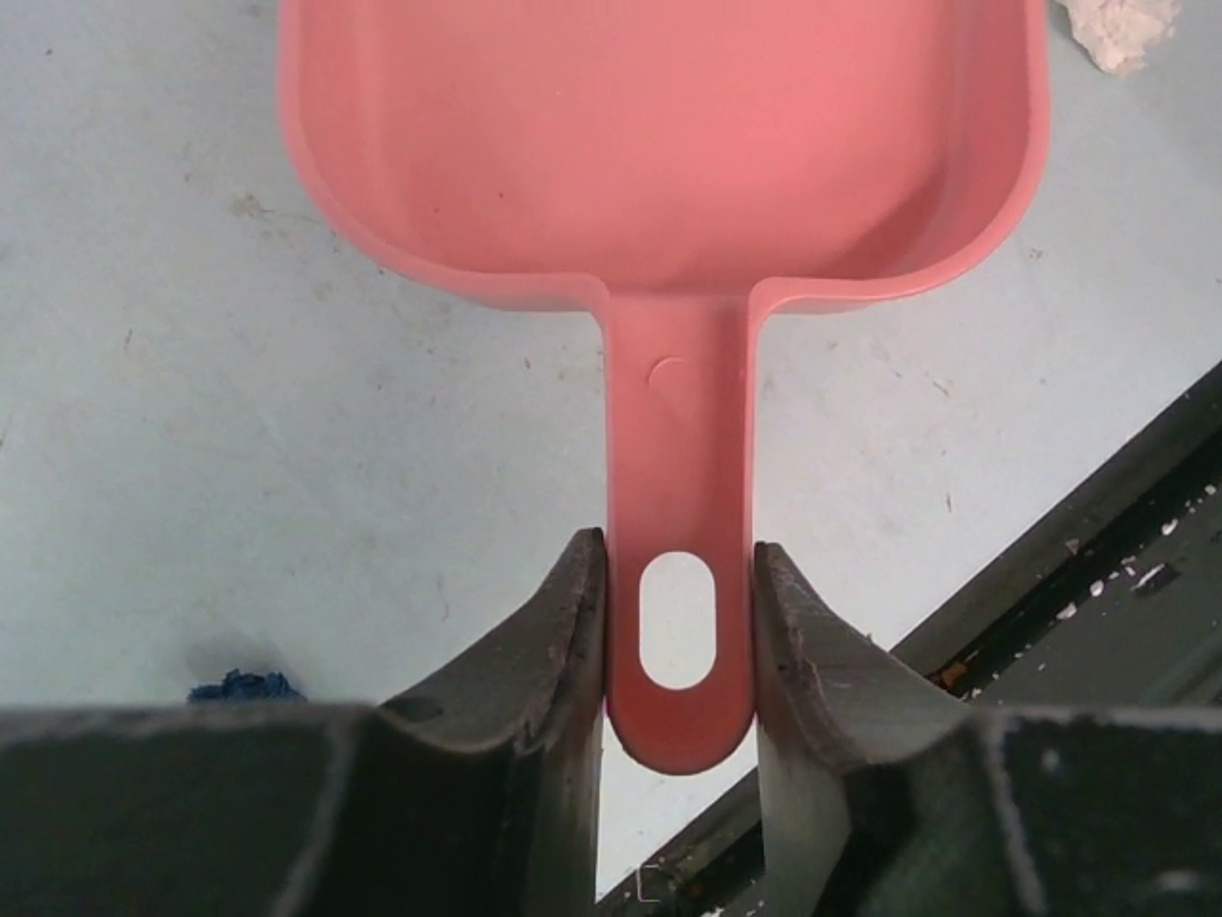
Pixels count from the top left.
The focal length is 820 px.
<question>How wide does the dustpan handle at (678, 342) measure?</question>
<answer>Approximately 2.3 centimeters.</answer>
